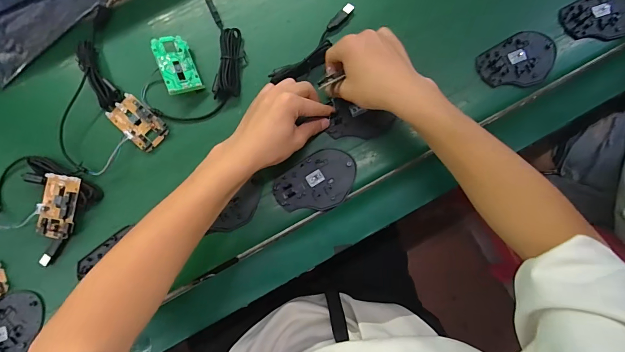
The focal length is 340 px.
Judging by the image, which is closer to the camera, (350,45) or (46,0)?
(350,45)

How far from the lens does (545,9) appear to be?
495mm

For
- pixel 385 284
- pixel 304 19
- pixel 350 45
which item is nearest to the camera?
pixel 350 45

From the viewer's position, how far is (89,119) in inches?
18.51

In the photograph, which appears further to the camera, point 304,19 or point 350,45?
point 304,19

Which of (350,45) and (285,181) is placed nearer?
(350,45)

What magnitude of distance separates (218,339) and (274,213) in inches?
12.08

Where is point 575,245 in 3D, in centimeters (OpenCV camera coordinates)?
(23.9, 6.3, 30.1)

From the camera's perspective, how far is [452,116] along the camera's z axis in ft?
1.110

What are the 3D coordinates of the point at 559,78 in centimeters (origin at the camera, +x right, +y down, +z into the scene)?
(35.3, -14.0, 47.2)

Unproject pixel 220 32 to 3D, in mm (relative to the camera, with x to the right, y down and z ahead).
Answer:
(-131, -206, 489)

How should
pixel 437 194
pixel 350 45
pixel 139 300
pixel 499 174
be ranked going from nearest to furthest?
pixel 139 300, pixel 499 174, pixel 350 45, pixel 437 194

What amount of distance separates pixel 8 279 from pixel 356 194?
460 mm

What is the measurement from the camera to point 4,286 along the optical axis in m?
0.441

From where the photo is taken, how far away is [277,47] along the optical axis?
19.16 inches

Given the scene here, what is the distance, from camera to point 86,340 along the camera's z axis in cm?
28.6

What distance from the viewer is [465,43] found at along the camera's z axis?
479 mm

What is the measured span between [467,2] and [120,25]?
509mm

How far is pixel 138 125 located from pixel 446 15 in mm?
462

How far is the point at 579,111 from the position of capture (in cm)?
44.9

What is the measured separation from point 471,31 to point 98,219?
580 mm

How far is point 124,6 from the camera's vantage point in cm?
50.4

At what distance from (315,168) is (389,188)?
10.1cm
